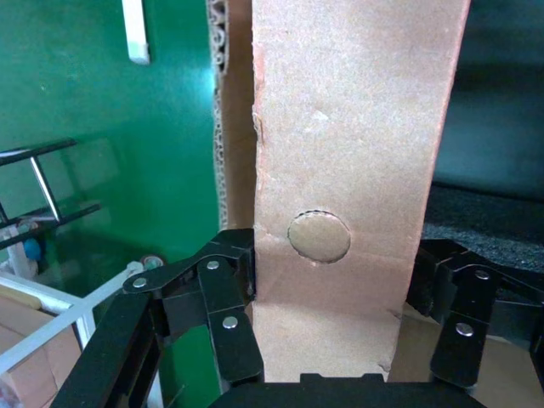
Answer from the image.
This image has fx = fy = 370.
Q: In this picture, how far from the camera is the spot at pixel (59,328) (millimeters)? Number only.
A: 1045
Q: In this picture, how far from the camera is the small box located at (346,128) (millimeters)? Number only.
A: 112
Q: In this picture, how far from the camera is the spot at pixel (283,201) (millimeters)? Number only.
A: 125
